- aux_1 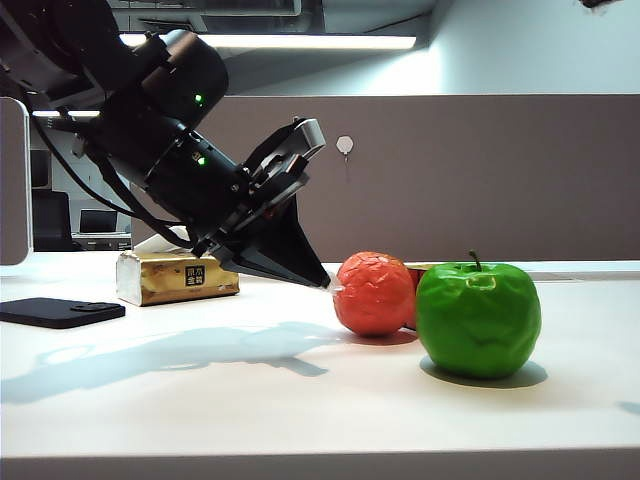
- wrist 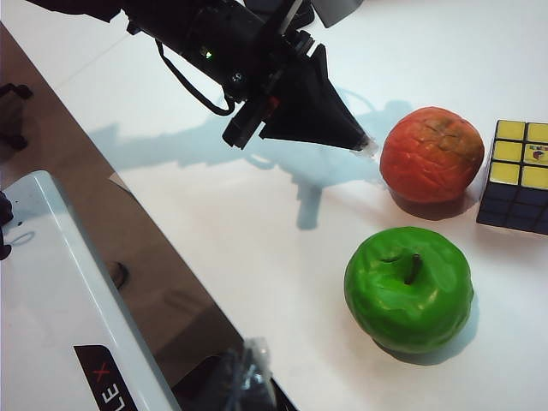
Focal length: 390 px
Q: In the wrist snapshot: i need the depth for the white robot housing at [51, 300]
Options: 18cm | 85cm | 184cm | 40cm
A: 40cm
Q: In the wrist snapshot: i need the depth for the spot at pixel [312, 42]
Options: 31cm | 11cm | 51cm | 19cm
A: 31cm
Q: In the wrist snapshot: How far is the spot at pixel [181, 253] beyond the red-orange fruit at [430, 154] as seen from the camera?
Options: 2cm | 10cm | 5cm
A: 10cm
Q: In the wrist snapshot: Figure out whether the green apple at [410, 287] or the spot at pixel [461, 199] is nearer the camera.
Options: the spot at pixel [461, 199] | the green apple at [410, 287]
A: the green apple at [410, 287]
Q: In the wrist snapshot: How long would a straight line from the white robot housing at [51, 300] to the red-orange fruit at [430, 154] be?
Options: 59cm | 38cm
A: 38cm
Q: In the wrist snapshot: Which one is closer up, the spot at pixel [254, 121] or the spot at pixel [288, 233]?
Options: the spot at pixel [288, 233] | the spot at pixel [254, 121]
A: the spot at pixel [254, 121]
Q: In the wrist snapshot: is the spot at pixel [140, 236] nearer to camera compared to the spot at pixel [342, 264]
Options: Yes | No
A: No
